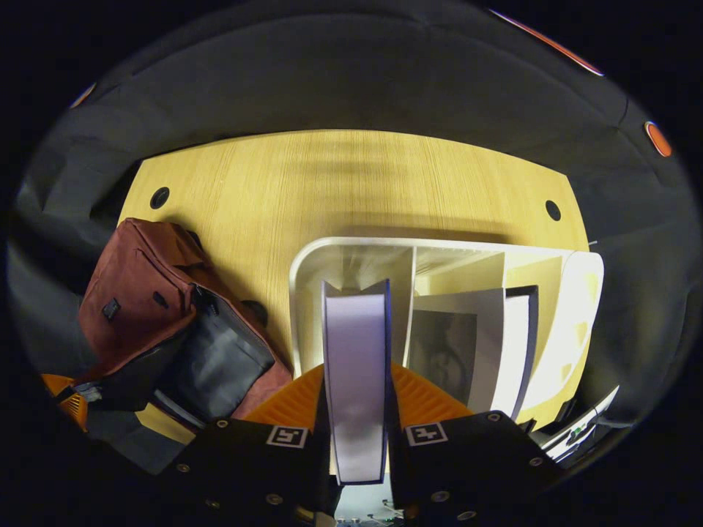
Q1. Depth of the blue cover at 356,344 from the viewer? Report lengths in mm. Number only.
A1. 116

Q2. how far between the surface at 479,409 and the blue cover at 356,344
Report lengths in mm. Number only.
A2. 99

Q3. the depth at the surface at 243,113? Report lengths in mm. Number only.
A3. 277

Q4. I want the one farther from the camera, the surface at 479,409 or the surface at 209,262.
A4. surface at 209,262

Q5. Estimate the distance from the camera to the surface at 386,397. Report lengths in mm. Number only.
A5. 106

